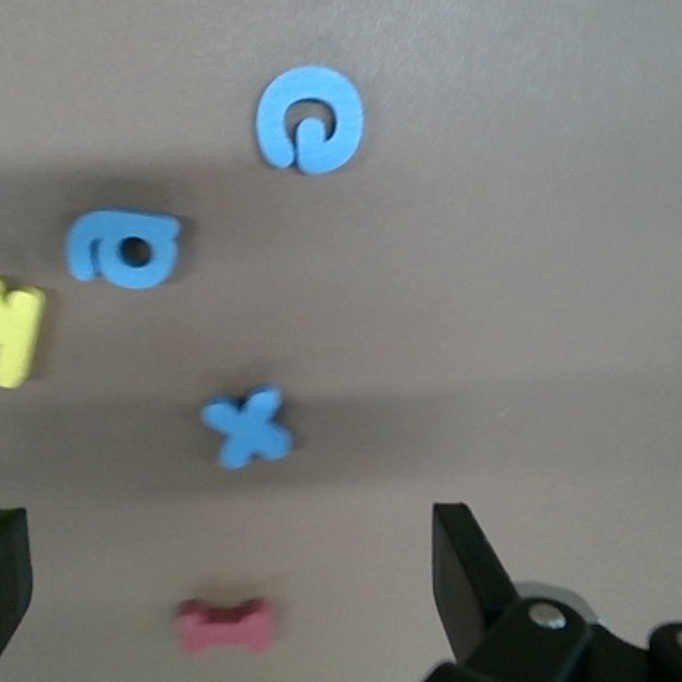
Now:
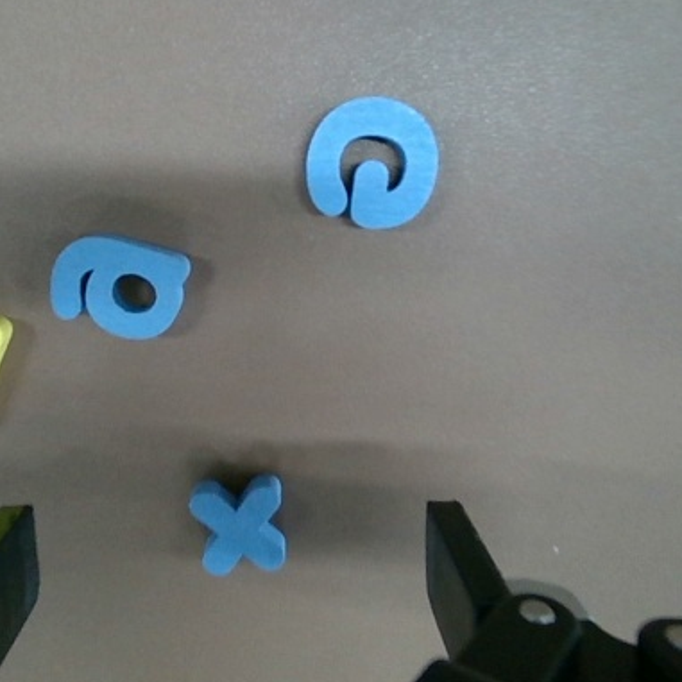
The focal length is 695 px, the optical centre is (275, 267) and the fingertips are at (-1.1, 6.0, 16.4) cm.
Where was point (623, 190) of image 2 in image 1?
[516, 114]
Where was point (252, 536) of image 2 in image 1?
[259, 435]
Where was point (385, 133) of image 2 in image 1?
[317, 95]
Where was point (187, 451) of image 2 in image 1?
[197, 374]
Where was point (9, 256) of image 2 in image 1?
[30, 236]
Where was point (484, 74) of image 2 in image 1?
[391, 35]
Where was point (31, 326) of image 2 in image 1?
[56, 291]
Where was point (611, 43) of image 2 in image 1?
out of view
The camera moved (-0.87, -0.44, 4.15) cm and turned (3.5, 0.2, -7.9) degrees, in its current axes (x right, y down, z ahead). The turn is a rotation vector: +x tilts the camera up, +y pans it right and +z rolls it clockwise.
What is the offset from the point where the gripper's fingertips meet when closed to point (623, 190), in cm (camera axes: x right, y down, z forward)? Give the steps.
Same point in image 1: (516, 114)
Lens distortion: small
Without the rotation = (516, 114) rotated by (-3.5, -0.2, 7.9) degrees = (527, 192)
Parallax in x = 527 − 623 = -96 px
Pixels from centre = 527 − 275 = 252 px
Depth = (focal length × move right − pixels from centre × move ahead) ÷ parallax = (695 × (-0.87) − 252 × 4.15) ÷ (-96) = (-604.65 − 1045.8) ÷ (-96) = -1650.45 ÷ (-96) = 17.2 cm
Right of the camera = (x − centre x) × depth ÷ focal length = (623 − 275) × 17.2 ÷ 695 = 8.6 cm
Down from the camera = (y − centre y) × depth ÷ focal length = (190 − 267) × 17.2 ÷ 695 = -1.9 cm
From the fingertips = (right, down, depth) − fingertips = (8.6, -1.9, 17.2) − (-1.1, 6.0, 16.4) = (9.7, -7.9, 0.8) cm
Between the fingers? no
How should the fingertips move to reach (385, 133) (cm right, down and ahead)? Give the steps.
Same point in image 1: (317, 95)
Lens distortion: small
Without the rotation = (317, 95) rotated by (-3.5, -0.2, 7.9) degrees = (334, 146)
Parallax in x = 334 − 385 = -51 px
Pixels from centre = 334 − 275 = 59 px
Depth = (focal length × move right − pixels from centre × move ahead) ÷ parallax = (695 × (-0.87) − 59 × 4.15) ÷ (-51) = (-604.65 − 244.85) ÷ (-51) = -849.5 ÷ (-51) = 16.7 cm
Right of the camera = (x − centre x) × depth ÷ focal length = (385 − 275) × 16.7 ÷ 695 = 2.6 cm
Down from the camera = (y − centre y) × depth ÷ focal length = (133 − 267) × 16.7 ÷ 695 = -3.2 cm
From the fingertips = (right, down, depth) − fingertips = (2.6, -3.2, 16.7) − (-1.1, 6.0, 16.4) = (3.7, -9.2, 0.3) cm
Between the fingers? no
